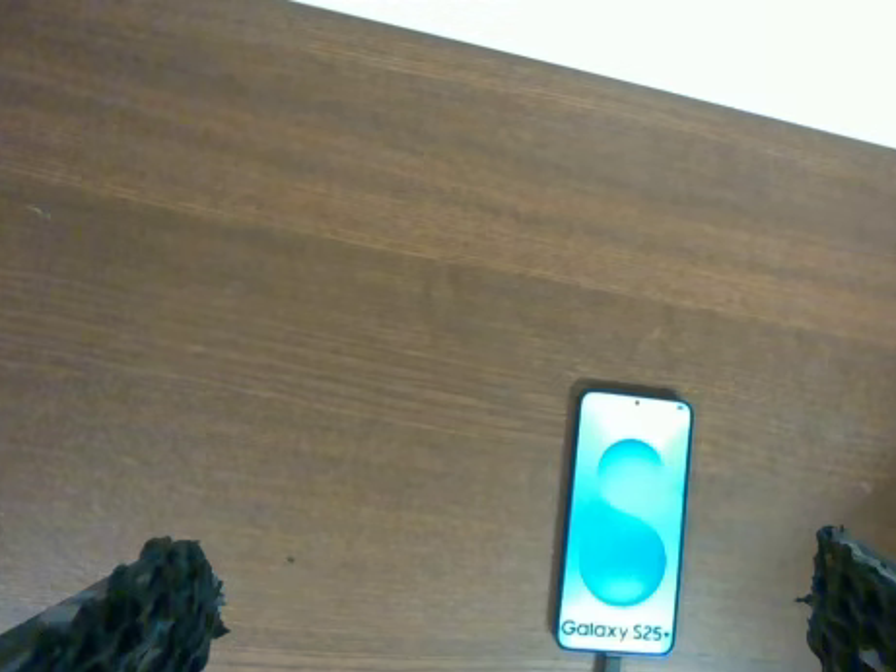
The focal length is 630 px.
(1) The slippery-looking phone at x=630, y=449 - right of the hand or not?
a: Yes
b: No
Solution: a: Yes
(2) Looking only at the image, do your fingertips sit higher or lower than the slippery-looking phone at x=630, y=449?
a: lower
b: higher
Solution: a: lower
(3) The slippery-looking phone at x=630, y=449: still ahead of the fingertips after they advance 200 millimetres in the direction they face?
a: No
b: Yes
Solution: b: Yes
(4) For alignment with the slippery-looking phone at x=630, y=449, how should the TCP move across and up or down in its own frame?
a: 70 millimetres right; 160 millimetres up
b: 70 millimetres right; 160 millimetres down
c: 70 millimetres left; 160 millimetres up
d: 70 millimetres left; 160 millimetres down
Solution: b: 70 millimetres right; 160 millimetres down
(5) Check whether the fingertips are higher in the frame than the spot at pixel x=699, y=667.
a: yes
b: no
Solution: a: yes
